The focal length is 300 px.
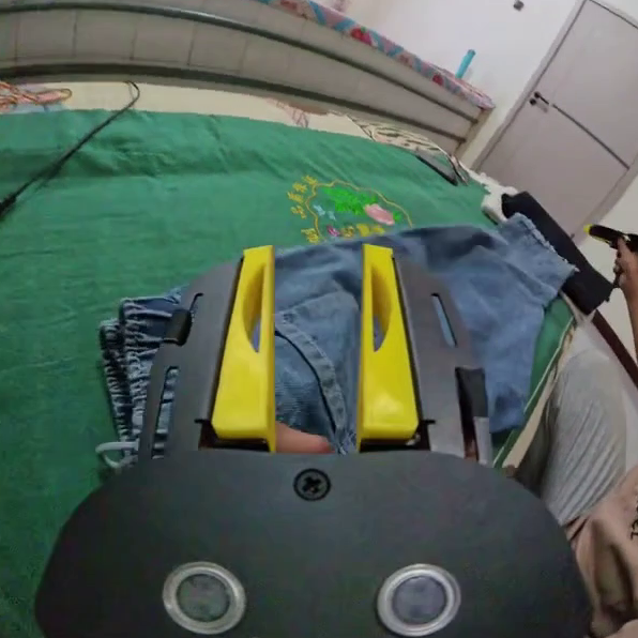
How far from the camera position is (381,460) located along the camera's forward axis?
0.06m

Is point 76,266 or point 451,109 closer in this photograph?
point 76,266

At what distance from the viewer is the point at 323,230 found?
469 millimetres

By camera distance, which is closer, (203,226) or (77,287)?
(77,287)

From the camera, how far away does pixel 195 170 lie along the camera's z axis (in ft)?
1.39

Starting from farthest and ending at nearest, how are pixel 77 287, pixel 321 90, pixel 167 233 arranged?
1. pixel 321 90
2. pixel 167 233
3. pixel 77 287

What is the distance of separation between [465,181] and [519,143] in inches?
72.88

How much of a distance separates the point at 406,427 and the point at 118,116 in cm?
62.9

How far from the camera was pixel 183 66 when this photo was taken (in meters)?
0.83

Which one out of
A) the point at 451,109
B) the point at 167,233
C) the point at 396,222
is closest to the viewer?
the point at 167,233

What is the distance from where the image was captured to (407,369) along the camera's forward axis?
0.08 meters

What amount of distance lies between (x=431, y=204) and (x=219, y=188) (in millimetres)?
555

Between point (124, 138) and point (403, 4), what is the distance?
3.67 m

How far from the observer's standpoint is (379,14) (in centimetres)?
222.0

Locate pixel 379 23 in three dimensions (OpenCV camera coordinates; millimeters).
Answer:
(708, -3292, 2280)

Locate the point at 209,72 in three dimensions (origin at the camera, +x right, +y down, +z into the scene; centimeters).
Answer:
(-46.2, -97.6, 90.3)

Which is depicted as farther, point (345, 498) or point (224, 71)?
point (224, 71)

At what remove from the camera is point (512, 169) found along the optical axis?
2153 mm

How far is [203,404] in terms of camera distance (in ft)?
0.23

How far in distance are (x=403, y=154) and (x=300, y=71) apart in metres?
0.77

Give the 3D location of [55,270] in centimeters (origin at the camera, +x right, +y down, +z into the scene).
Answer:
(-28.0, -3.6, 24.6)

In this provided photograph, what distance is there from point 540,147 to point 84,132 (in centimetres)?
299.6

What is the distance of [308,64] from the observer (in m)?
1.08
